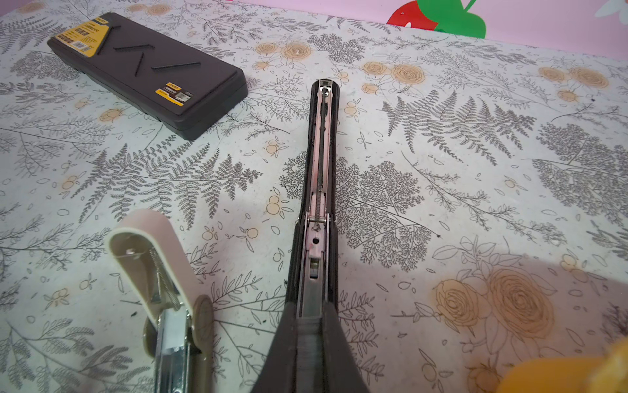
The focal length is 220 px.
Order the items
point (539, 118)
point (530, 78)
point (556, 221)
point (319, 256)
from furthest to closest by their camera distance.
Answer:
1. point (530, 78)
2. point (539, 118)
3. point (556, 221)
4. point (319, 256)

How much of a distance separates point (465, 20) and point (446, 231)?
0.343m

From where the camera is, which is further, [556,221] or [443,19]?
[443,19]

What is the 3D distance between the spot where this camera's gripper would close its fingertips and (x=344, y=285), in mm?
61

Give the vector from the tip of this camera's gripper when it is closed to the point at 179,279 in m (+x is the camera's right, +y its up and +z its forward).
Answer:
(-0.065, 0.009, 0.017)

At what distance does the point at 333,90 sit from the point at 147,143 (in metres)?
0.187

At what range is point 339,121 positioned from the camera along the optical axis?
0.229 m

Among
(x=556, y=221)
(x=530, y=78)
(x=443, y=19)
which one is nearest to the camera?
(x=556, y=221)

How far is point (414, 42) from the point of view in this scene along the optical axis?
307 mm

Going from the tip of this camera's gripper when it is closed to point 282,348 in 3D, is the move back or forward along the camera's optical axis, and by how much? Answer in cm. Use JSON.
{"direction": "back", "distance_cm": 2.6}

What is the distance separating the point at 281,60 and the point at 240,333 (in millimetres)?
284

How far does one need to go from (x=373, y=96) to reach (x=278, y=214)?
0.168 m

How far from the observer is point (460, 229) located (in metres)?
0.169

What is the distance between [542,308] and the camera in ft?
0.465

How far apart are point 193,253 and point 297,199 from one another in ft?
0.281

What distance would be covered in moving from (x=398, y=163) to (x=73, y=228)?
0.894 feet

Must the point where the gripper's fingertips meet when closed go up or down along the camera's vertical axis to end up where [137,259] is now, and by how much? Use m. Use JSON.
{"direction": "up", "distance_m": 0.021}

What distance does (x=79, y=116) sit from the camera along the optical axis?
23.5cm

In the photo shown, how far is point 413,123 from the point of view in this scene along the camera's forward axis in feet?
0.742

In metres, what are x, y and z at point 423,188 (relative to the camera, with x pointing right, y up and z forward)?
(0.096, 0.002, 0.187)

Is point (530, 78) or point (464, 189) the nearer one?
point (464, 189)

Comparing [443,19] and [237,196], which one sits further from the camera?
[443,19]

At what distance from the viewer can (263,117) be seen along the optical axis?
23.2 centimetres

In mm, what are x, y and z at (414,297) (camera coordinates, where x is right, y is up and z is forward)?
(69, -66, 145)

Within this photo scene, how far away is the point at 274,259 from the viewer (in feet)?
0.519

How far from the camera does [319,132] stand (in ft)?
0.589

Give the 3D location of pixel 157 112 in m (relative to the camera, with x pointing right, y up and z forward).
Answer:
(-0.143, 0.069, 0.206)
